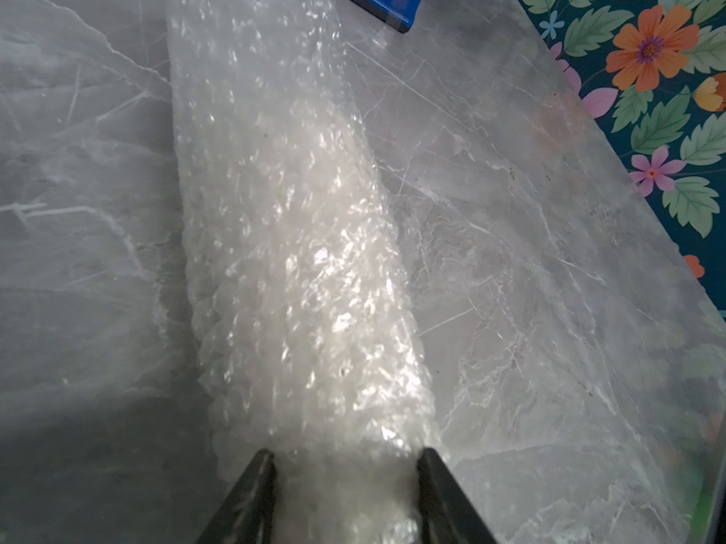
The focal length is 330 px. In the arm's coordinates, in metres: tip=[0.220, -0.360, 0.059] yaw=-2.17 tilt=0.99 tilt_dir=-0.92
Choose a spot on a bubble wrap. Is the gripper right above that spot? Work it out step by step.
Bubble wrap: at (297, 235)
Spot straight below the gripper: (353, 464)
Gap right in the picture ≈ -0.024 m
Gap up in the picture ≈ 0.060 m
Picture right, in the arm's axes = (cos(yaw), sin(yaw)) = (cos(-2.17), sin(-2.17)) = (-0.564, -0.826)
Picture up, in the arm's axes = (-sin(yaw), cos(yaw)) = (0.826, -0.564)
Move = gap right * picture right + gap up * picture up = -0.024 * (-0.564, -0.826) + 0.060 * (0.826, -0.564) = (0.063, -0.014) m
Goal = tip + move = (0.220, -0.360) + (0.063, -0.014) = (0.283, -0.374) m
Distance to move = sqrt(0.063^2 + (-0.014)^2) = 0.065 m
Lined up (within 0.02 m)? 0.065 >= 0.02, so no
